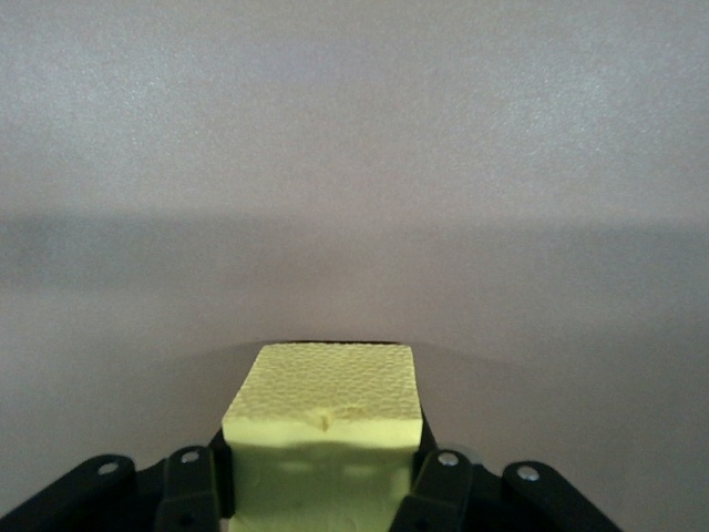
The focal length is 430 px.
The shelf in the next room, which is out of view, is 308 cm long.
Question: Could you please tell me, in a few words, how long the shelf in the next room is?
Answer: 308 cm long

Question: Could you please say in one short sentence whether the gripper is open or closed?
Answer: The gripper is closed around the yellow block.

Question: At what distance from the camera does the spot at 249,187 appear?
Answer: 6.5 inches

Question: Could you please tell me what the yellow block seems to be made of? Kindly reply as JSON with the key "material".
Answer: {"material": "foam"}

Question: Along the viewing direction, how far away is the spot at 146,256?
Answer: 6.8 inches

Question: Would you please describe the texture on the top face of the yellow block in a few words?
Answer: Bumpy and dimpled

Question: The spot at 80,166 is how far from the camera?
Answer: 6.5 inches

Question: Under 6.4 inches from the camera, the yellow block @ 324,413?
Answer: yes

